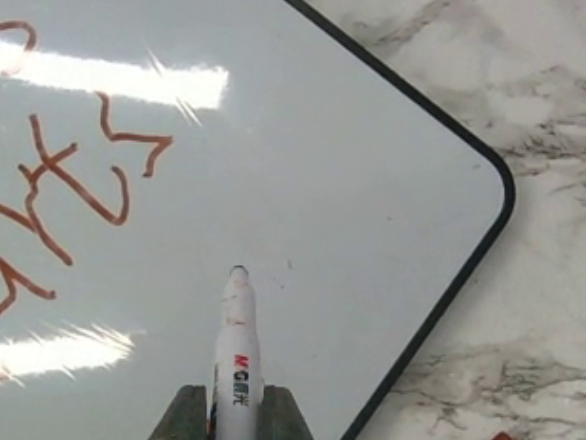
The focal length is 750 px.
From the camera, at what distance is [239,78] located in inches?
14.19

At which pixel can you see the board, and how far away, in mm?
(289, 207), 357 mm

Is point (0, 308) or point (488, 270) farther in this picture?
point (488, 270)

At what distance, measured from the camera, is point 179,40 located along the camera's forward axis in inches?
14.10

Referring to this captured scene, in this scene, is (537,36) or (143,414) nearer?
(143,414)

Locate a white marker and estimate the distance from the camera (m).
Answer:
[236,368], 0.147 m

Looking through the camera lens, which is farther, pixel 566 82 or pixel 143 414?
pixel 566 82

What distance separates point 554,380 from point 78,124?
0.255m

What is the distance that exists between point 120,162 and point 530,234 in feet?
0.677

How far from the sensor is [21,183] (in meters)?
0.340

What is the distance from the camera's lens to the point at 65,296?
337 mm

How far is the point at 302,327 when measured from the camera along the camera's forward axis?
0.351m

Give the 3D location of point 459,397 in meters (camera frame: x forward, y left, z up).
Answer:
(0.365, -0.083, -0.088)

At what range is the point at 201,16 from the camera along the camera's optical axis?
361mm

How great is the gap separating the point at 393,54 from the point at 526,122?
88mm

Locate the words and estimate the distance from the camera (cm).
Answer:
[4, 209], 33.8 cm

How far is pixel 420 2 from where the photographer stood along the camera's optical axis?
1.479 ft

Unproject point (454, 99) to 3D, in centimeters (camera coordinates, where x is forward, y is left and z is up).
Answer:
(42.3, -8.8, 6.5)

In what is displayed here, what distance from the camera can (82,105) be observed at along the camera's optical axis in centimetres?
34.8

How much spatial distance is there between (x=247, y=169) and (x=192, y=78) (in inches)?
1.95
